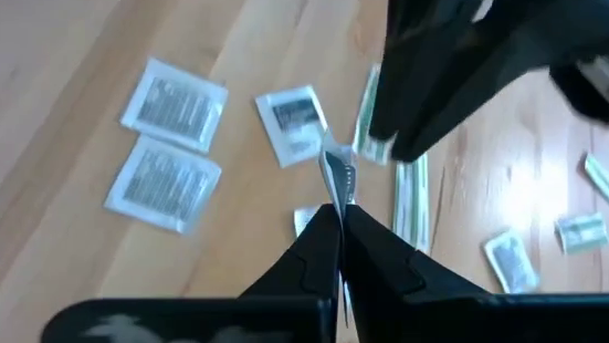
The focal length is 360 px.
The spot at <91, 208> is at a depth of 21.3 cm.
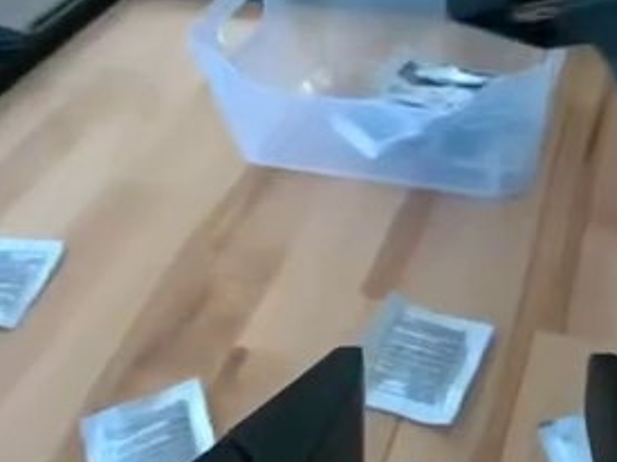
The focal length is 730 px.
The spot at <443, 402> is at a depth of 29.5 cm.
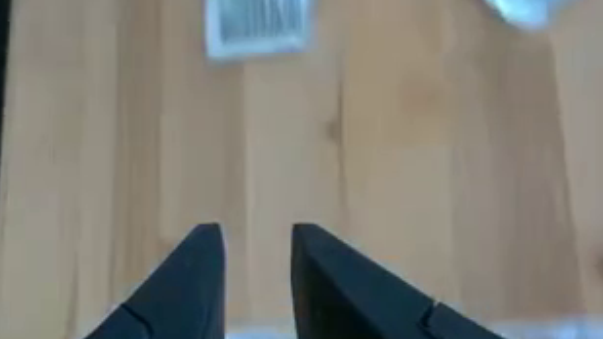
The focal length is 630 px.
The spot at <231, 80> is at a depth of 30.6 cm.
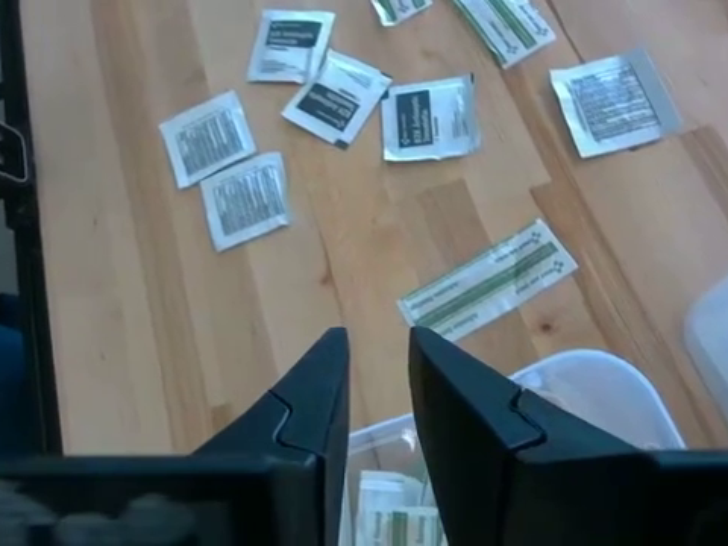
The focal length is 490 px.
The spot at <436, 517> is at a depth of 22.7 cm.
